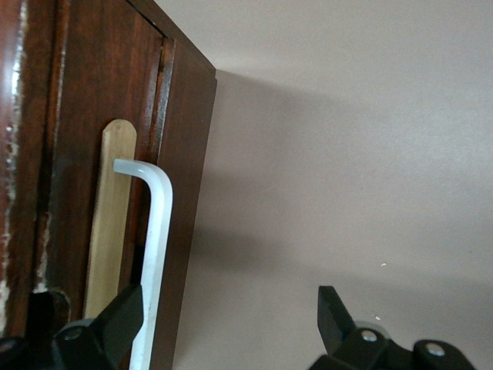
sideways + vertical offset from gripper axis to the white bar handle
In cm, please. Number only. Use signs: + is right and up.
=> -3.7, +6.6
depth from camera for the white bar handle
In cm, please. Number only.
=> 15.5
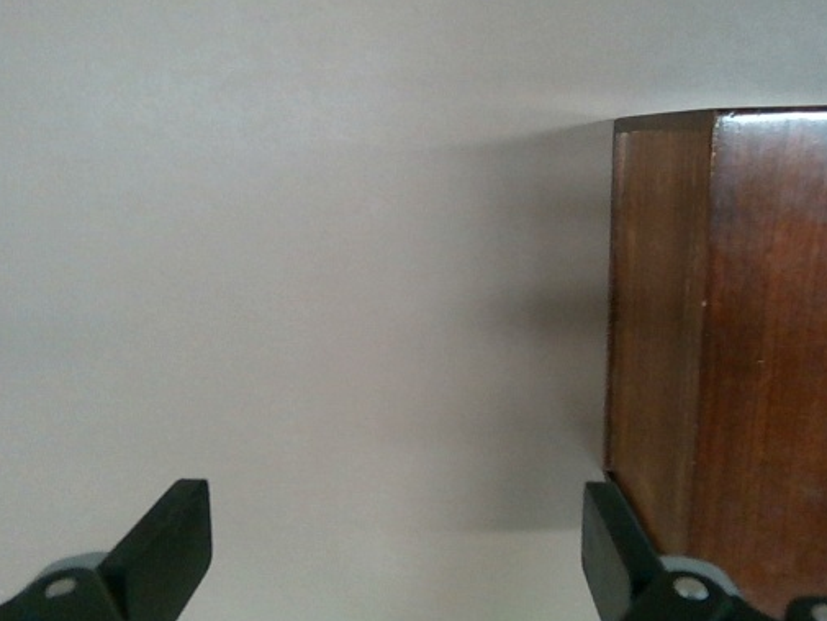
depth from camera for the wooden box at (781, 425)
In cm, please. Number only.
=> 39.7
